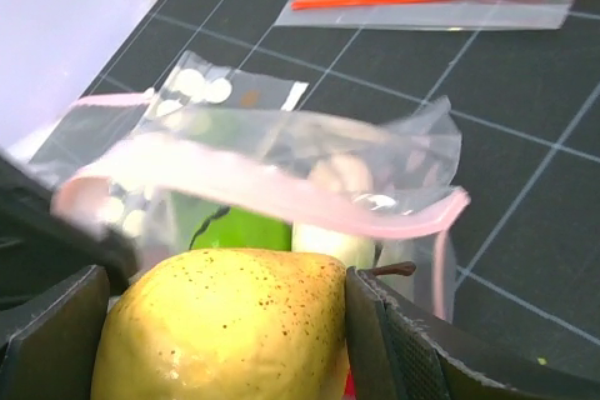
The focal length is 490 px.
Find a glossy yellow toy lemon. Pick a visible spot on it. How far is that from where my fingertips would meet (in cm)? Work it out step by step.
Where the fingertips would meet: pixel (224, 283), depth ≈ 14.9 cm
Glossy yellow toy lemon: pixel (219, 350), depth ≈ 11.2 cm
Ahead = object depth - fingertip depth = 11.2 - 14.9 = -3.7 cm
Right of the fingertips ≈ 0.0 cm
Down from the fingertips ≈ 1.1 cm
Total distance = √(ahead² + right² + down²) = √((-3.7)² + 0.0² + 1.1²) = 3.9 cm
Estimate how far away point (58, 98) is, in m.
0.69
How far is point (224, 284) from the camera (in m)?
0.12
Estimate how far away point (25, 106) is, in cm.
66.6
